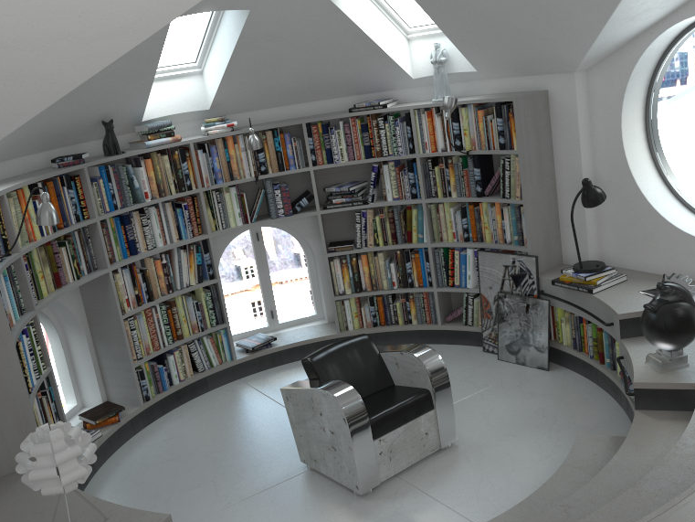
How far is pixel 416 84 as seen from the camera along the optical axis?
6701 millimetres

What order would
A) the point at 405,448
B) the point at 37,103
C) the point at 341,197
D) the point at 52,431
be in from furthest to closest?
the point at 341,197 → the point at 405,448 → the point at 52,431 → the point at 37,103

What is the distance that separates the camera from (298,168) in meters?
6.76

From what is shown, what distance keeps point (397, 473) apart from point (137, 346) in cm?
240

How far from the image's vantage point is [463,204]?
6831 mm

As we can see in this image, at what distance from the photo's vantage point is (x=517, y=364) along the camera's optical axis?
249 inches

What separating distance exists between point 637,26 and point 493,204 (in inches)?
71.7

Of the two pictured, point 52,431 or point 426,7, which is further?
point 426,7

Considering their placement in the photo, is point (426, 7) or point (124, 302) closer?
point (426, 7)

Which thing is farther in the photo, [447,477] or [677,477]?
[447,477]

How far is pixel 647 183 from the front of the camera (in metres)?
5.74

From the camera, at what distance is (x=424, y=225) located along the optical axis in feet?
22.2

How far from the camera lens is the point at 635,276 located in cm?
578

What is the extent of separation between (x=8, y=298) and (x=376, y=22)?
3263 mm

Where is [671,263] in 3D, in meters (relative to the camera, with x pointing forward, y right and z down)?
(5.63, 2.29, 0.02)

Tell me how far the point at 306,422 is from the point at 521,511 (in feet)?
4.99

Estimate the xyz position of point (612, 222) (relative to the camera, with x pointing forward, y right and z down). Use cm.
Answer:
(599, 198, -29)

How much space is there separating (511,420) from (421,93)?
2.84m

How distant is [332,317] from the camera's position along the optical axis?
24.5 ft

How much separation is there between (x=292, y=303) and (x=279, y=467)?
29.1 metres

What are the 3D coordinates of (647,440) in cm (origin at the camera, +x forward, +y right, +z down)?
(427, 160, 96)

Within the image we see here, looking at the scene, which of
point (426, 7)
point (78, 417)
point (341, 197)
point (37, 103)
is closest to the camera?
point (37, 103)

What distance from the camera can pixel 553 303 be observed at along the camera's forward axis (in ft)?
19.9
